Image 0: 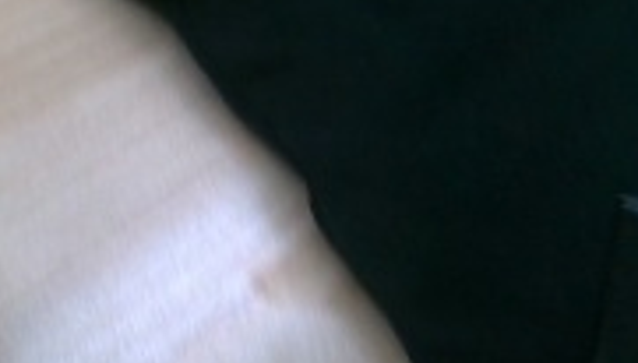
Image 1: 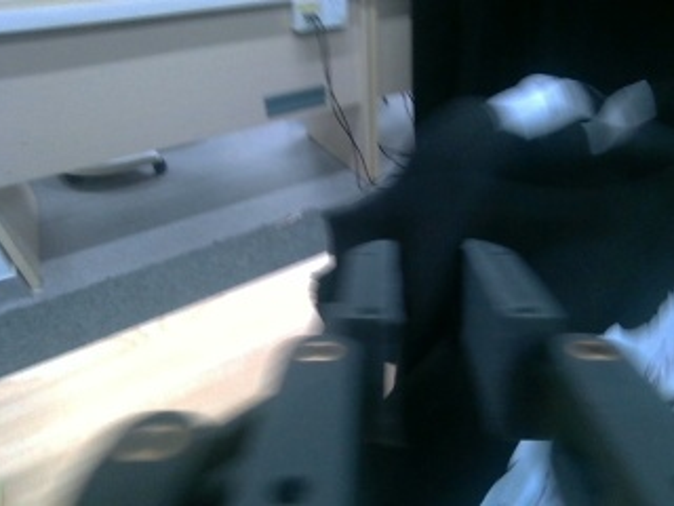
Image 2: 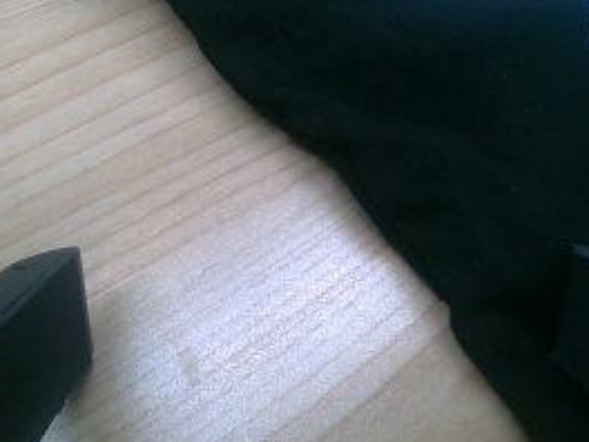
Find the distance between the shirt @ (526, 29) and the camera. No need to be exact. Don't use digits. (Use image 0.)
one hundred forty-two millimetres
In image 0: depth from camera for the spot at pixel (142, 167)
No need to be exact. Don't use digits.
one hundred twenty-eight millimetres
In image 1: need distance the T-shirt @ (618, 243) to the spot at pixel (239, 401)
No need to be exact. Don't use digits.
three hundred eight millimetres
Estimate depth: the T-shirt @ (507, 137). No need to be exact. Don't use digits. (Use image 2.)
one hundred eight millimetres
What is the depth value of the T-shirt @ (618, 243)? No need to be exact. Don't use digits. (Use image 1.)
one hundred fourteen millimetres
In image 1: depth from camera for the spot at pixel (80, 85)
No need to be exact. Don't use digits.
one thousand two hundred six millimetres
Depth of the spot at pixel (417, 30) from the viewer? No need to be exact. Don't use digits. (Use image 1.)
one thousand two hundred ninety-five millimetres
